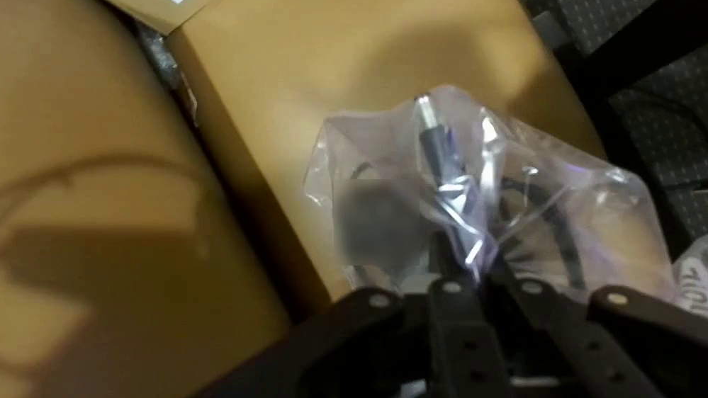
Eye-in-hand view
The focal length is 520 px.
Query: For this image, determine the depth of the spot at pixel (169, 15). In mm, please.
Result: 739 millimeters.
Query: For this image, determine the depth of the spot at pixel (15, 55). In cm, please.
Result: 51.3 centimeters.
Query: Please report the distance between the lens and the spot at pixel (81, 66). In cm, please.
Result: 59.6 centimeters.
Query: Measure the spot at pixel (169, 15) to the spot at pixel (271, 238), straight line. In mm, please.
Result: 346 millimeters.
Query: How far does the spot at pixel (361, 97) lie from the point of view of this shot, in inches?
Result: 29.6 inches.
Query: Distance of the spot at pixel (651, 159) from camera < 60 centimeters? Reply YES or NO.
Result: NO.
